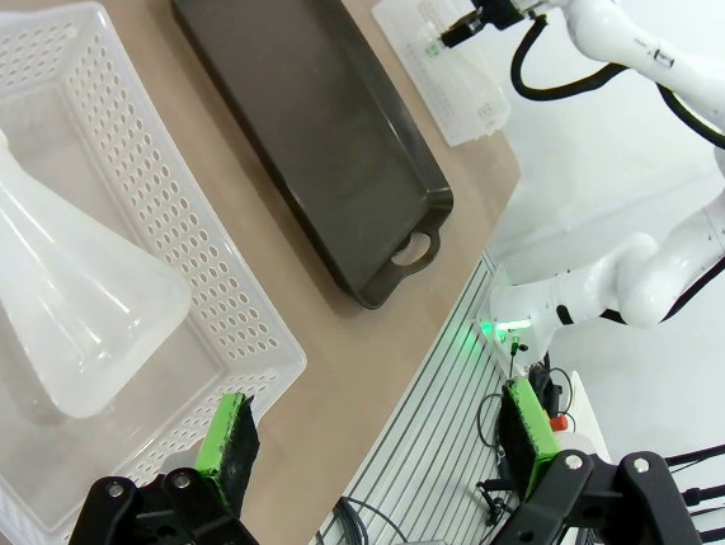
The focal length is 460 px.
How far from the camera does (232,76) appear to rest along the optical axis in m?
0.408

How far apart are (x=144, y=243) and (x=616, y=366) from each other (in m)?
1.829

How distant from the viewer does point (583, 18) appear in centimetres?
52.5

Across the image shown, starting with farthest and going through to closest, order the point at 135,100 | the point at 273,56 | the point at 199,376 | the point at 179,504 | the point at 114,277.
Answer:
the point at 273,56
the point at 199,376
the point at 135,100
the point at 114,277
the point at 179,504

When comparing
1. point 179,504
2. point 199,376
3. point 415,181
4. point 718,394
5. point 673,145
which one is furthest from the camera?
point 718,394

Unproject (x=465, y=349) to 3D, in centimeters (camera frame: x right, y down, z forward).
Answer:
(20.5, 15.5, 89.3)

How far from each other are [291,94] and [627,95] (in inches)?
53.56

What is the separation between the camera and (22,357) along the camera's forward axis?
220 millimetres

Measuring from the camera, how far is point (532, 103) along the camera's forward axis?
4.897ft

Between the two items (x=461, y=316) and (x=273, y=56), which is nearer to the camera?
(x=273, y=56)

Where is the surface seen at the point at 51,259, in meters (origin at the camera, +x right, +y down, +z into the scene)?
(-0.154, -0.006, 0.192)

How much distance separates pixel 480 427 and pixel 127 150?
0.813 m

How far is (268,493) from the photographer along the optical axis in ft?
1.081

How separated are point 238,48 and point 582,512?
18.61 inches

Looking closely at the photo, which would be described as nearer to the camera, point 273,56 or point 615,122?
point 273,56

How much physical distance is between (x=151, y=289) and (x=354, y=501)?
46.6 cm

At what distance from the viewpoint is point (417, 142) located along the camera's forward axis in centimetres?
60.9

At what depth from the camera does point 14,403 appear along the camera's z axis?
0.685ft

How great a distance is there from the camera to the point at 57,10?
206 millimetres

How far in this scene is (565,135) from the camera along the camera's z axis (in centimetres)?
149.1

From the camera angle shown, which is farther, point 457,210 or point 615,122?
point 615,122

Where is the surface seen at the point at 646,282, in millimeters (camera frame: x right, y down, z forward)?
(531, 21, 745)

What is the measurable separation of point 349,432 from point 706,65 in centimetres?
70.0
